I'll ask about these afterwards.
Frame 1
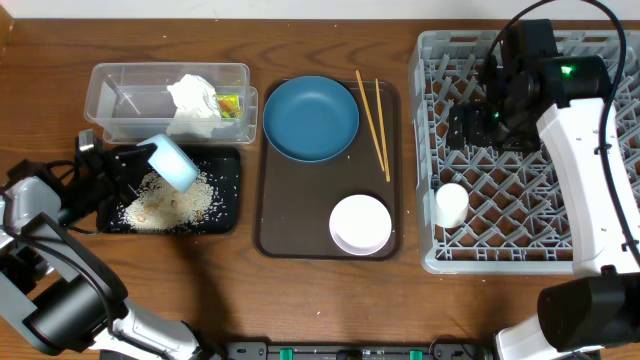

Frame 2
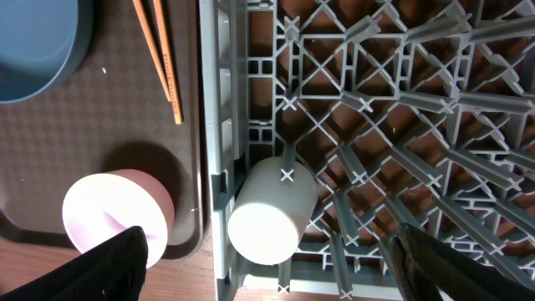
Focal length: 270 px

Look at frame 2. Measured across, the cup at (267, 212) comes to 6.3 centimetres.
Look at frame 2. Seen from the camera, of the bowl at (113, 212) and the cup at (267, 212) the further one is the bowl.
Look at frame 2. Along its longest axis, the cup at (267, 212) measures 9.0 centimetres.
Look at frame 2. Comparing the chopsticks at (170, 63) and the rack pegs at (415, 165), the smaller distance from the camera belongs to the rack pegs.
